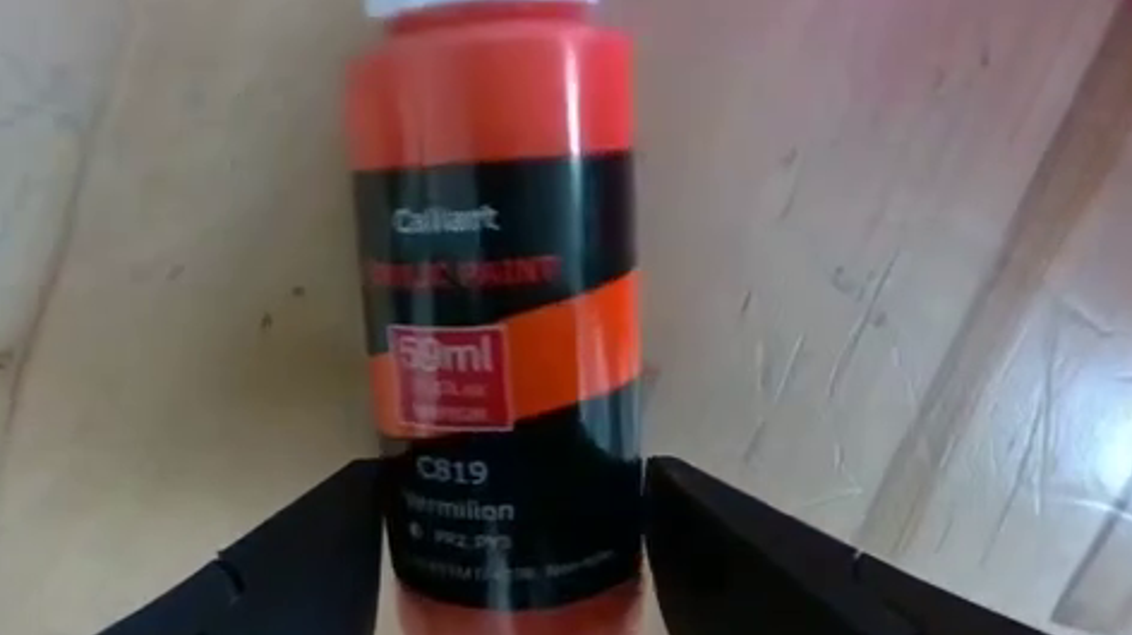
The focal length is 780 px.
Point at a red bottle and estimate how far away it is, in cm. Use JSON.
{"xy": [490, 92], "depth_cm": 7.7}
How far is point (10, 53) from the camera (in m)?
0.101
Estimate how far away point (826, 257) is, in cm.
11.8
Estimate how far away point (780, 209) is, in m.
0.116
